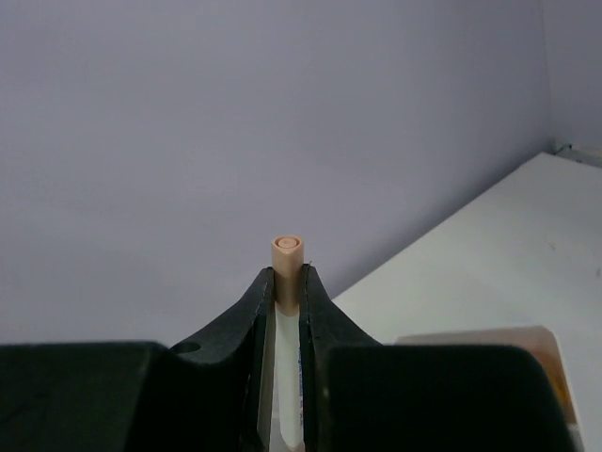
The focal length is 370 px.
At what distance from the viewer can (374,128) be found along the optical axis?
445 millimetres

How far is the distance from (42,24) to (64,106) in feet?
0.215

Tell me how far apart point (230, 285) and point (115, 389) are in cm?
44.2

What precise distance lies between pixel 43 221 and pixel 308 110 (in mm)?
294

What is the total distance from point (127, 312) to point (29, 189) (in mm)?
167

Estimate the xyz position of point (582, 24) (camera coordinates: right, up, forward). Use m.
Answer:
(0.312, 0.227, 0.410)

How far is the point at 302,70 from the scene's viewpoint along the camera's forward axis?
390 millimetres

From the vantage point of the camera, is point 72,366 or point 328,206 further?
point 328,206

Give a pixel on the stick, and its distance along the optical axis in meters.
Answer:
(287, 251), 0.133 meters

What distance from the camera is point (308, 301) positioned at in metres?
0.106

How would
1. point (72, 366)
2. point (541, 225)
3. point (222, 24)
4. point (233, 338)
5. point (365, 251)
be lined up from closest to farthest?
point (72, 366), point (233, 338), point (222, 24), point (541, 225), point (365, 251)

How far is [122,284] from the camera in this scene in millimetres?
417

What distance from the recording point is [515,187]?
486mm

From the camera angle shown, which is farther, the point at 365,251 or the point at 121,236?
the point at 365,251

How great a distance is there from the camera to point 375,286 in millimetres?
474

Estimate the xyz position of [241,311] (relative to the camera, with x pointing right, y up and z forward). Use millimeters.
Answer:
(-16, -22, 99)

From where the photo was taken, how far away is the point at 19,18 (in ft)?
0.982

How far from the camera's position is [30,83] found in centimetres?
31.8
